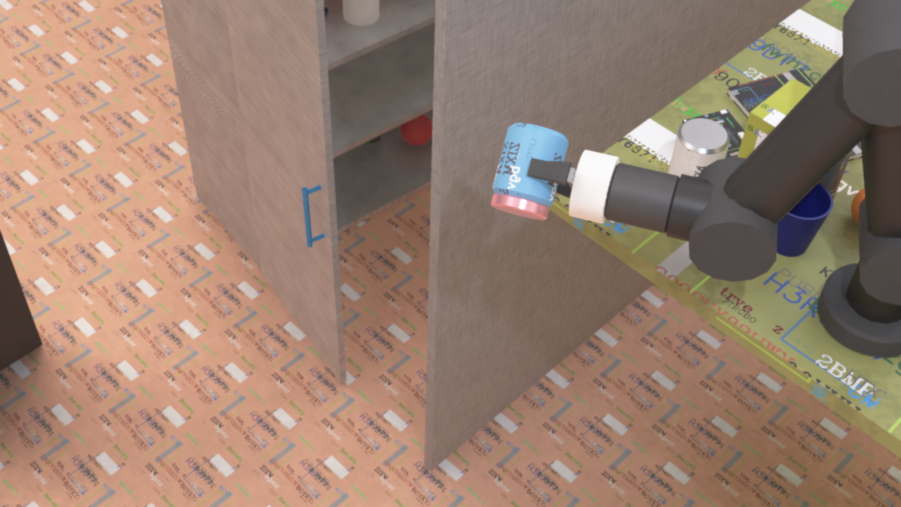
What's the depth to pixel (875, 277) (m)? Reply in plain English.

From the lens, pixel (875, 277) is about 1.35 metres away.

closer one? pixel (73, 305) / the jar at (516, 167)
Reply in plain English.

When pixel (73, 305) and the jar at (516, 167) are compared by distance to the camera, the closer is the jar at (516, 167).

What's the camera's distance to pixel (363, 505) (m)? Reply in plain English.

From the lens, pixel (363, 505) is about 2.32 metres away.

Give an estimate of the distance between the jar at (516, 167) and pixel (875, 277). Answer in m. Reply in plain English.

The distance of the jar at (516, 167) from pixel (875, 277) is about 0.42 metres.

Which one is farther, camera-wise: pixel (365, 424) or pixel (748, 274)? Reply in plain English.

Checking pixel (365, 424) against pixel (748, 274), the farther from the camera turns out to be pixel (365, 424).

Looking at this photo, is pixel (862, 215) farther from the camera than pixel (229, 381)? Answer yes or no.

No

